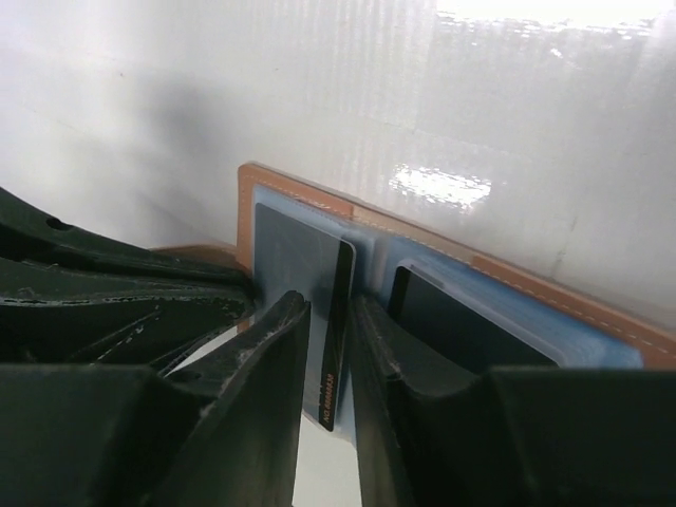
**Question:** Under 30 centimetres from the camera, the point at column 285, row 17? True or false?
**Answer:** true

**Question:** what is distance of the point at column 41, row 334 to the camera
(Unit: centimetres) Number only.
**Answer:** 14.5

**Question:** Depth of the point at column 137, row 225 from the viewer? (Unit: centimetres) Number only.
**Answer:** 24.3

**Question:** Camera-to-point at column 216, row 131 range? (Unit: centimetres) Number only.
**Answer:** 17.5

